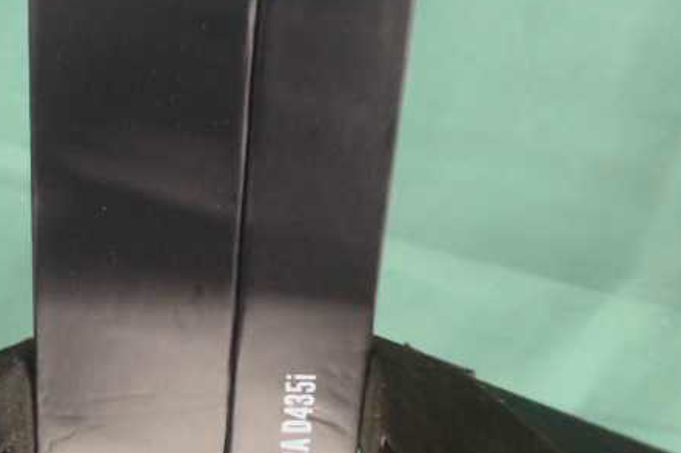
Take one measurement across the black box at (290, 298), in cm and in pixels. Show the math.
True span ≈ 2.0 cm
Edge pixels: (240, 296), (374, 303)
Span in the image = sqrt((374 - 240)^2 + (303 - 296)^2) = 134 px
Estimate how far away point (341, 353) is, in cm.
15.3
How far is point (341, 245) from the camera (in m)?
0.147
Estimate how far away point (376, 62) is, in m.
0.135
